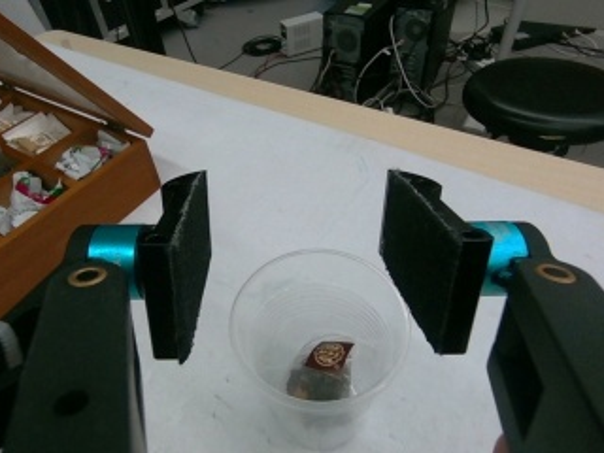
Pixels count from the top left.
The straight-line distance between the surface at (397,321) and the surface at (242,340) is 2.5 inches.
The straight-line distance between the surface at (440,410) and the surface at (380,100) is 61.2 inches.
The camera depth at the surface at (242,340) is 6.6 inches.
